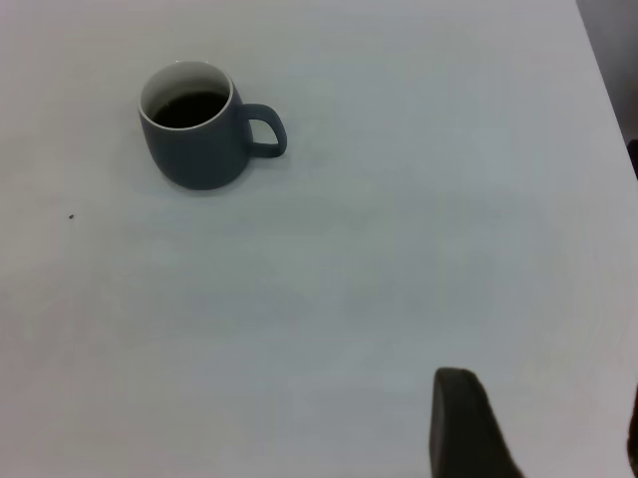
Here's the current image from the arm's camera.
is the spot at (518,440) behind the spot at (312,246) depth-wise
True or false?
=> false
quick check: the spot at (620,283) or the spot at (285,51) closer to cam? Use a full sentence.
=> Of the spot at (285,51) and the spot at (620,283), the one nearer the lens is the spot at (620,283).
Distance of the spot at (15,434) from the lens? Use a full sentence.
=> The camera is separated from the spot at (15,434) by 47.5 cm.
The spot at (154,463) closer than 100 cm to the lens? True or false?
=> true
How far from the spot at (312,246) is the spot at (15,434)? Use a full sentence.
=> Between the spot at (15,434) and the spot at (312,246), the distance is 28.5 cm.
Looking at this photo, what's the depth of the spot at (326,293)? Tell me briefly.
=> The depth of the spot at (326,293) is 53.3 cm.
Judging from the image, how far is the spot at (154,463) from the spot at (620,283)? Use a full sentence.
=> The vector from the spot at (154,463) to the spot at (620,283) has a length of 42.0 cm.
